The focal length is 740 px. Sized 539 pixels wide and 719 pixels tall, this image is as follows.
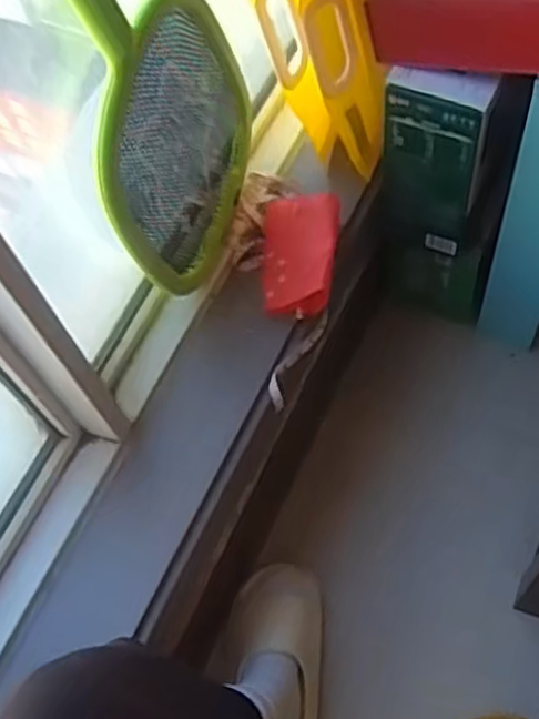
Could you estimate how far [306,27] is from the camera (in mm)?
810

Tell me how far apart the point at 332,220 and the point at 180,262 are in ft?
0.548

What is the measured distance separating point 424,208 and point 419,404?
10.11 inches

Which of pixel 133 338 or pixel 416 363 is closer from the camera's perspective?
pixel 133 338

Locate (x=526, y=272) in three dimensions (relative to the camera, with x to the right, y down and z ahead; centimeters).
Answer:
(31.4, -10.3, 91.4)

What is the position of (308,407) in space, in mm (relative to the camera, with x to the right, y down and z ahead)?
(55, 69, 1024)

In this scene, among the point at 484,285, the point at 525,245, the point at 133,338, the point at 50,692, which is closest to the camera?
the point at 50,692

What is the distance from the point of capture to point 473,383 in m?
1.024

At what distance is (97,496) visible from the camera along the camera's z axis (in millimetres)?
737

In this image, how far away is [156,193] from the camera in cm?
74.7

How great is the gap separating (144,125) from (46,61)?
97mm

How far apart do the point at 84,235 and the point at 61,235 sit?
2.9cm

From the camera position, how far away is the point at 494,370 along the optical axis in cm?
102.4

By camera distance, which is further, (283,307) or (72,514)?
(283,307)

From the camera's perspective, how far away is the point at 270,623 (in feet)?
2.609

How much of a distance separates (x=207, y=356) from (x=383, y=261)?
359mm

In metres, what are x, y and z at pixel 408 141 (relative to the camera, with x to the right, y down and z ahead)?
(0.151, -0.222, 0.835)

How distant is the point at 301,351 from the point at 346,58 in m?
0.300

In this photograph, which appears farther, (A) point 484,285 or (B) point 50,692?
(A) point 484,285

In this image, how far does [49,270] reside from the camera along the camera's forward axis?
0.697 metres

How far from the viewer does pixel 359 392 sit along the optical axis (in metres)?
1.037

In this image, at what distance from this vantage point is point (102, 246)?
746mm

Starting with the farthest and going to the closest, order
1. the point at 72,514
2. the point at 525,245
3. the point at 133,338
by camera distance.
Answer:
the point at 525,245 → the point at 133,338 → the point at 72,514
